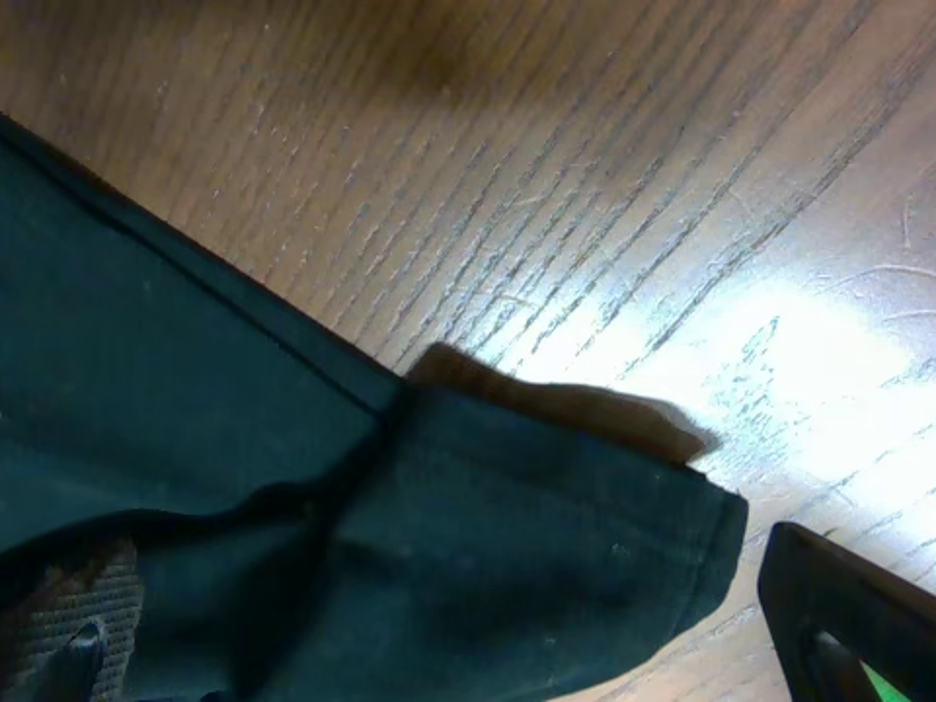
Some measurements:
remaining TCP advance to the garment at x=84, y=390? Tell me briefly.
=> 8 centimeters from the fingertips.
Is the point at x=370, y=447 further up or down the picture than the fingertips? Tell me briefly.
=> The point at x=370, y=447 is further up in the picture.
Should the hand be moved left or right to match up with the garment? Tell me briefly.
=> Hmm, left.
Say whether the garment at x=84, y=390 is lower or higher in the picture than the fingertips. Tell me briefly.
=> In the picture, the garment at x=84, y=390 appears higher than the fingertips.
